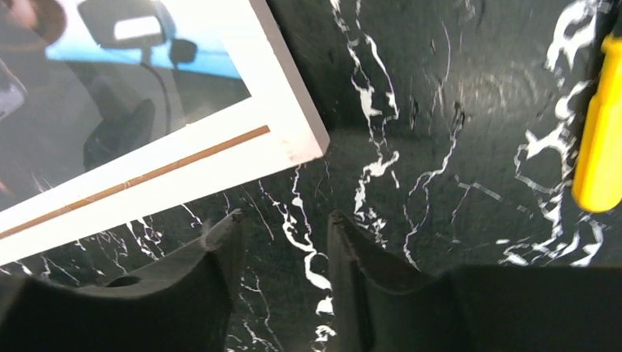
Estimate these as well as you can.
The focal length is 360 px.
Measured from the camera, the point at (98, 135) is 231 mm away.
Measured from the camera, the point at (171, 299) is 61 mm away.
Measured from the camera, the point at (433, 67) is 170 mm away.
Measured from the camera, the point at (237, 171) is 195 mm away.
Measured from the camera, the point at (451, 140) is 186 mm away.
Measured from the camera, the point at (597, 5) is 145 mm away.
